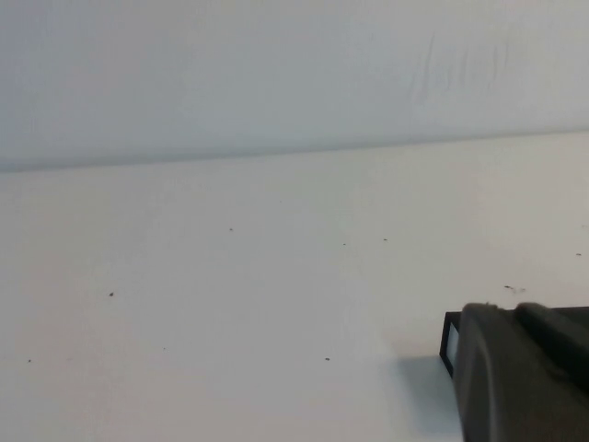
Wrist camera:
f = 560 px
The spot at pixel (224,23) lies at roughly 61.1 cm from the camera.
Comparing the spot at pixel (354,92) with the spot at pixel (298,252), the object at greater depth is the spot at pixel (354,92).
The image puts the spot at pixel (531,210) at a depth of 57.4 cm.
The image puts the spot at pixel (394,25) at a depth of 63.7 cm.
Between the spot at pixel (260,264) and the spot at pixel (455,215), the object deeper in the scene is the spot at pixel (455,215).
